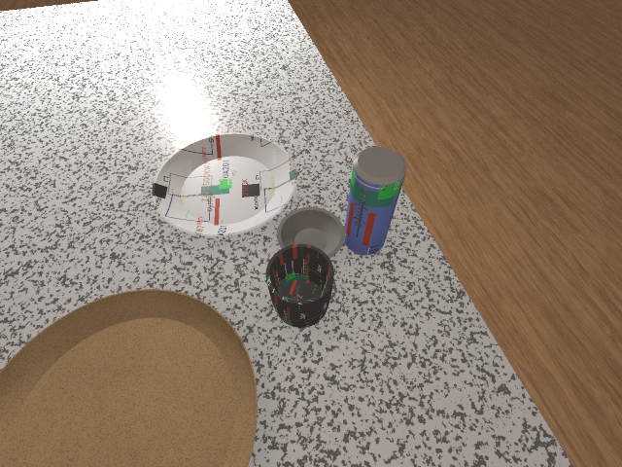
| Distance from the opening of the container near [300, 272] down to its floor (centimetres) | 6.7 |
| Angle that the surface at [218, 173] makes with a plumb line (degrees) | 90 |
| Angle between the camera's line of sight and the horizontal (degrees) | 54 |
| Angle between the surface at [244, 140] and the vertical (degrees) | 56 |
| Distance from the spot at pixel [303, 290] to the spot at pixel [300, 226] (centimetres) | 8.9 |
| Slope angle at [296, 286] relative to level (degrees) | 1 |
